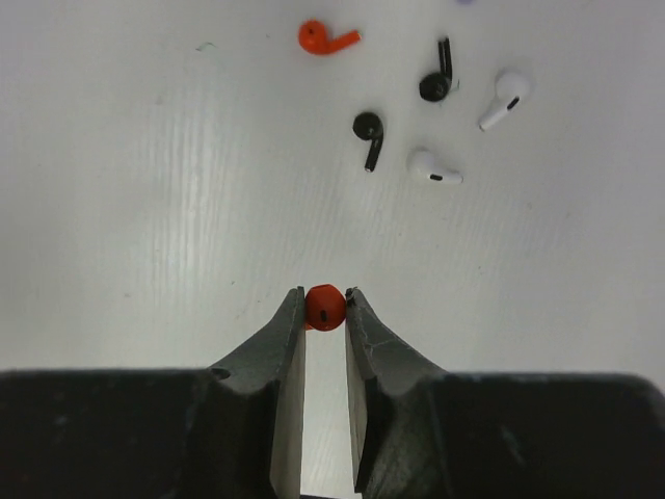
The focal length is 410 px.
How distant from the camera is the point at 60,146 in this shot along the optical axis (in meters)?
0.229

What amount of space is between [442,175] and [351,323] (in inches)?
5.96

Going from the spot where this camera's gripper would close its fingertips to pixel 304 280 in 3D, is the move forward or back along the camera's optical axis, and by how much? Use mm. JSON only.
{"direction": "forward", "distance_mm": 109}

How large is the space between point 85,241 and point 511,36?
0.273m

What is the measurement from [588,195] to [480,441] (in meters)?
0.263

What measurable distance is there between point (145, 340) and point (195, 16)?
0.656ft

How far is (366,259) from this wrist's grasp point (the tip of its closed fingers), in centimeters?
10.9

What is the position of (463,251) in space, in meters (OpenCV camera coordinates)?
(0.083, 0.000, 0.255)

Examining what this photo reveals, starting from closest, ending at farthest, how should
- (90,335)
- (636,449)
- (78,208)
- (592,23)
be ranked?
(636,449), (592,23), (78,208), (90,335)

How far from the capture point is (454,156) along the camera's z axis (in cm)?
23.6

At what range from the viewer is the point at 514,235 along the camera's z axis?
252mm

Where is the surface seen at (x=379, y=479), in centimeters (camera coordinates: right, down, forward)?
(0.8, 3.8, 6.7)

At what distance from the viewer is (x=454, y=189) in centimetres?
24.2

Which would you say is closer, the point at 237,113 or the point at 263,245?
the point at 237,113

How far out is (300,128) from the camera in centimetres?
22.9

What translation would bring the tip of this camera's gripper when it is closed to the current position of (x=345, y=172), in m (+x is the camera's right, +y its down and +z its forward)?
(0.009, -0.063, 0.088)

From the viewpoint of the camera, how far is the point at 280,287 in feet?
0.853

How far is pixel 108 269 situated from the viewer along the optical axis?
25.4 centimetres

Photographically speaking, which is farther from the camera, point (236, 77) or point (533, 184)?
point (533, 184)

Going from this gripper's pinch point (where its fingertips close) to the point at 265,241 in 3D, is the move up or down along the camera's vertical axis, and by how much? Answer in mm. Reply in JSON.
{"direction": "up", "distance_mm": 22}

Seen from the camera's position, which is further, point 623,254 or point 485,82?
point 623,254

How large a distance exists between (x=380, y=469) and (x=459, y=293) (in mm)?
214

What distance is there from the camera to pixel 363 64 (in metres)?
0.220

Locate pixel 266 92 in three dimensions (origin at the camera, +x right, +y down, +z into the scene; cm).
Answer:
(-3.6, -8.8, 22.3)

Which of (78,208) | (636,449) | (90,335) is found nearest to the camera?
(636,449)

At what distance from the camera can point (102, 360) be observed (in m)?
0.275

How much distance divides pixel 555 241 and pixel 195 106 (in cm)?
23.1
